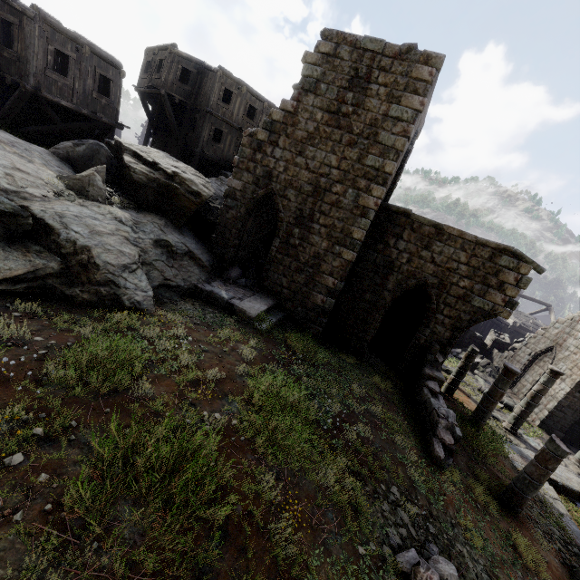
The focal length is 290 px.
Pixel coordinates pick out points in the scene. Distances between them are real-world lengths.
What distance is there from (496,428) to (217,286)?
1520 centimetres

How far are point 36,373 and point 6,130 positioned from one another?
15.2m

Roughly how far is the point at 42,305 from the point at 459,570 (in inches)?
408

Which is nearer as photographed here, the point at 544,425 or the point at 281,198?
the point at 281,198

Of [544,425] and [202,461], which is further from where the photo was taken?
[544,425]

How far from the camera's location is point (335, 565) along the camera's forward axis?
4273mm

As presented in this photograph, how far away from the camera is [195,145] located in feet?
70.4

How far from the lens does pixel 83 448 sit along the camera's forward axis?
3859 millimetres

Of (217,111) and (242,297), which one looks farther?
(217,111)

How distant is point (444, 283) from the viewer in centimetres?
1120

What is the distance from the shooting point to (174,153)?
22.8 metres

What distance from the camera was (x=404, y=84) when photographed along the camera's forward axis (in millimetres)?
9570

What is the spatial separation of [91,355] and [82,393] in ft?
3.75

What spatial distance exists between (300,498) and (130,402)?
3.23m

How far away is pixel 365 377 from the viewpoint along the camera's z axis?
10.8 metres

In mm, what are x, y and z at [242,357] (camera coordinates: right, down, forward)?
(-1279, 1814, 7793)

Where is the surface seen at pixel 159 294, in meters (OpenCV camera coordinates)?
(-4.19, 0.16, 9.34)

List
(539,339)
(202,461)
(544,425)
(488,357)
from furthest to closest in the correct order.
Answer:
(488,357) > (539,339) > (544,425) > (202,461)

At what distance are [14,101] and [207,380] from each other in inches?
630

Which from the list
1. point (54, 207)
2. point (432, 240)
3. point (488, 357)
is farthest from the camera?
point (488, 357)

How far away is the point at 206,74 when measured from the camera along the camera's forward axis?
20984 millimetres

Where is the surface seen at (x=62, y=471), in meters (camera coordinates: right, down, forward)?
(-2.73, 2.18, 3.47)

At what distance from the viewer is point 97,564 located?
2.93 m
